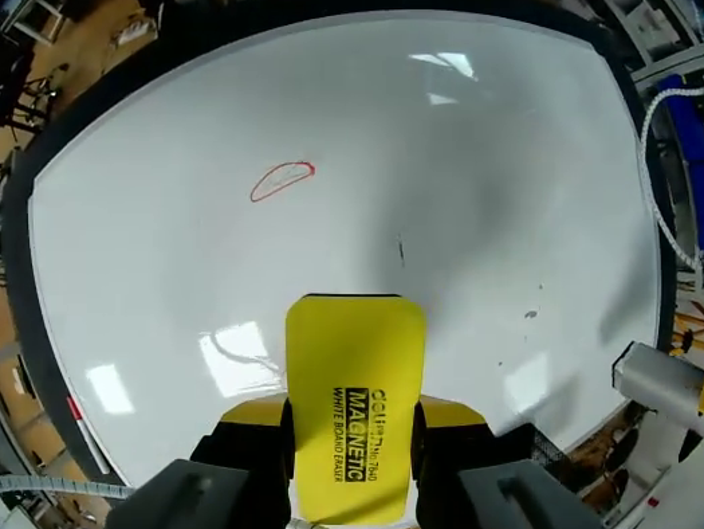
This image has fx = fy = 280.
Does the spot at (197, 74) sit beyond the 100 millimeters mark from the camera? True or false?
True
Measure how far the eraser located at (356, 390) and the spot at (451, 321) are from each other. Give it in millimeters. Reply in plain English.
About 161 millimeters.
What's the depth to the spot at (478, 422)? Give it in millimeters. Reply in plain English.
I'd say 71 millimeters.
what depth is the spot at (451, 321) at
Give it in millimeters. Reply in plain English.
Maybe 223 millimeters.
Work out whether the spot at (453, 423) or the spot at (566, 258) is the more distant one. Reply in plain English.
the spot at (566, 258)
